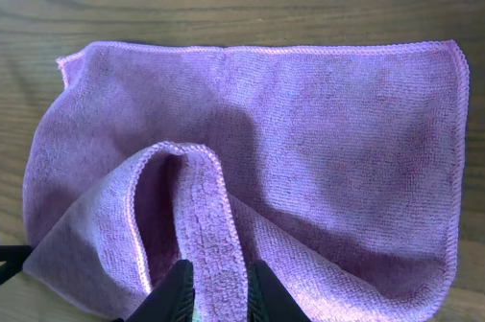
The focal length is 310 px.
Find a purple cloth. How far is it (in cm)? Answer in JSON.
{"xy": [309, 183], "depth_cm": 18.5}
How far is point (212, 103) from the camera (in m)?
0.212
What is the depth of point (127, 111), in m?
0.228
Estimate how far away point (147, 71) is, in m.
0.229
